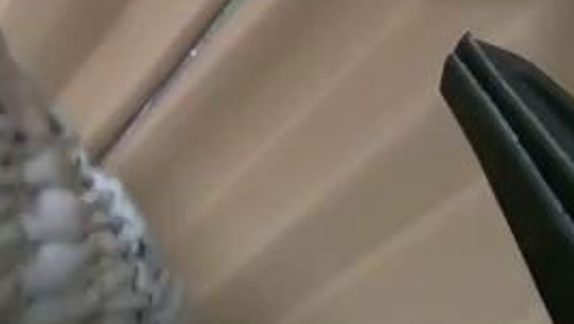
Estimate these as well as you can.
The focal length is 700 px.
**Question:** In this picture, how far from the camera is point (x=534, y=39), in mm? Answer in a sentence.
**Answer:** Looking through the camera, point (x=534, y=39) is about 588 mm away.

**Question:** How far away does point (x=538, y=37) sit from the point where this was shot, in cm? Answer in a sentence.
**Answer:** Looking through the camera, point (x=538, y=37) is about 58.8 cm away.

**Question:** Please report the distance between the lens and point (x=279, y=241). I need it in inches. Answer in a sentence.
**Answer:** The depth of point (x=279, y=241) is 31.7 in.

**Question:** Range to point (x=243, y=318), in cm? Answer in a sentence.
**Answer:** Point (x=243, y=318) lies at roughly 88.5 cm from the camera.

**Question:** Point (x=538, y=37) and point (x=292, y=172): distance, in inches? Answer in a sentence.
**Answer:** The actual distance between point (x=538, y=37) and point (x=292, y=172) is close to 10.8 in.

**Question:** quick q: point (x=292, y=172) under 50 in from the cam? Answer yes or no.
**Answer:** Yes

